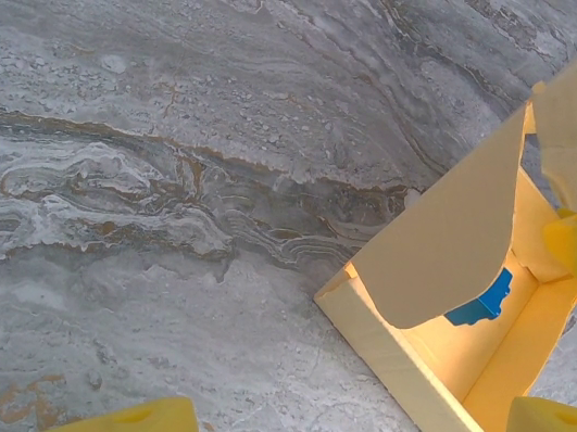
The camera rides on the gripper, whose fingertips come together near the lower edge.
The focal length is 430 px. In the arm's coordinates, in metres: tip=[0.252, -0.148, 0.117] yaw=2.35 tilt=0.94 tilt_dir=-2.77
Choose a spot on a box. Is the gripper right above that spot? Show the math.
Box: pixel (416, 369)
Where the gripper would land: (232, 428)
Error right in the picture ~ 0.067 m
Error up in the picture ~ 0.024 m
Picture right, in the arm's axes = (cos(yaw), sin(yaw)) = (cos(2.35), sin(2.35)) = (-0.703, 0.711)
Picture up, in the arm's axes = (-sin(yaw), cos(yaw)) = (-0.711, -0.703)
Move = error right * picture right + error up * picture up = 0.067 * (-0.703, 0.711) + 0.024 * (-0.711, -0.703) = (-0.064, 0.031) m
Goal = tip + move = (0.252, -0.148) + (-0.064, 0.031) = (0.188, -0.117) m
Length of the move = sqrt((-0.064)**2 + 0.031**2) = 0.071 m
Lined up (within 0.02 m)? 0.071 >= 0.02, so no
